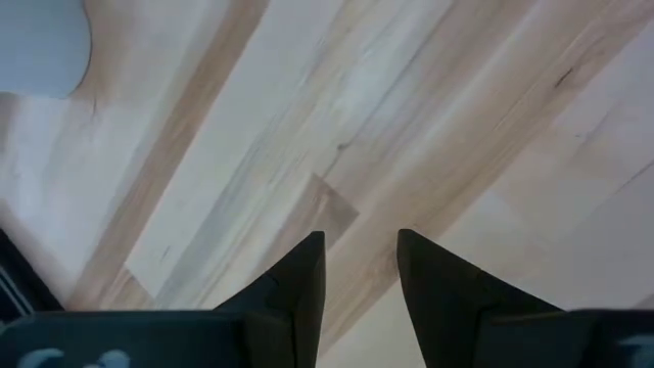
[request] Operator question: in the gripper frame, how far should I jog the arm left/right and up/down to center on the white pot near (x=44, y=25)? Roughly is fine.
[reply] left: 23 centimetres and up: 9 centimetres
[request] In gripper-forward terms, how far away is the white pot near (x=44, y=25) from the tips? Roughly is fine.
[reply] approx. 18 centimetres
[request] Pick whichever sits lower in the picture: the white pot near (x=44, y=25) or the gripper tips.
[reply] the gripper tips
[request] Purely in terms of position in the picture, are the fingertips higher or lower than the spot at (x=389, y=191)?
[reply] lower
